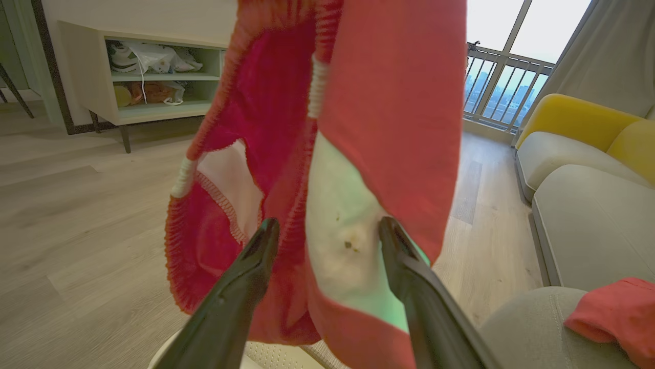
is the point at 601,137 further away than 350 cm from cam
No
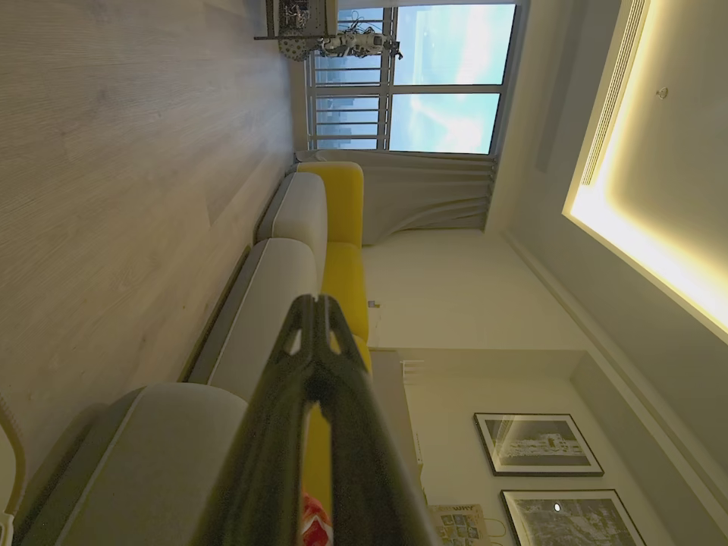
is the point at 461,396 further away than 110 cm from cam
Yes
